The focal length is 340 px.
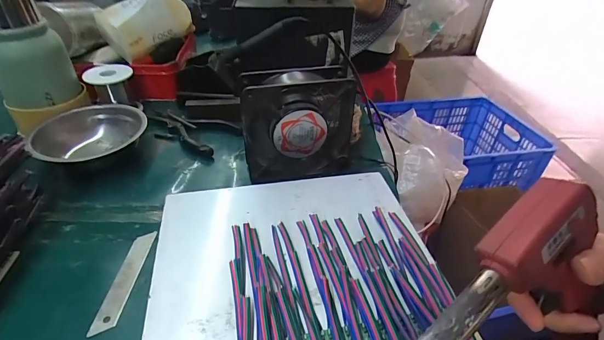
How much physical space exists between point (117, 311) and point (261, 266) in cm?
12.4

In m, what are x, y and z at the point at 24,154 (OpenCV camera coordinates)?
(-0.244, -0.014, 0.298)

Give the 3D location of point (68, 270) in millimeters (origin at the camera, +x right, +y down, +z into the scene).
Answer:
(-208, 89, 301)

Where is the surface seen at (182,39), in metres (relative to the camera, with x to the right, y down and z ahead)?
(-0.217, -0.235, 0.612)

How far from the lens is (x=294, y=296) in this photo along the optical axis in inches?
9.53

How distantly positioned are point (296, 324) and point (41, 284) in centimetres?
22.7

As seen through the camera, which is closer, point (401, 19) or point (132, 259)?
point (132, 259)

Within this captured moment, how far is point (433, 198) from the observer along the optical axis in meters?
0.691

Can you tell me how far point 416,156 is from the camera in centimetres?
68.3

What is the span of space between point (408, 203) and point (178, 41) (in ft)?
1.725

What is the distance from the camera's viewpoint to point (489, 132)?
1453mm

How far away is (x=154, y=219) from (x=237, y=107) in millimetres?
215

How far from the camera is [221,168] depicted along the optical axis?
1.377 ft

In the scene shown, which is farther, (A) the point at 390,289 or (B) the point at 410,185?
(B) the point at 410,185

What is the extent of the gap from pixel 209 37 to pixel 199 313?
0.708 metres

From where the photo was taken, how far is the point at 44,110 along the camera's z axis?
0.429 meters

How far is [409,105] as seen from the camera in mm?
1435

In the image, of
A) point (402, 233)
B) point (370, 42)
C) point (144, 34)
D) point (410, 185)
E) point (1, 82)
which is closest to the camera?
point (402, 233)

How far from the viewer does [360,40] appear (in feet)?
4.235

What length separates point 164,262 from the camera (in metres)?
0.268

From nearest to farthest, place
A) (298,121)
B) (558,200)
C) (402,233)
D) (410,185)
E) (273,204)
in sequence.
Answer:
(558,200)
(402,233)
(273,204)
(298,121)
(410,185)

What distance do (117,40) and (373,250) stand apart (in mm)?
512

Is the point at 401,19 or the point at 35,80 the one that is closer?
the point at 35,80
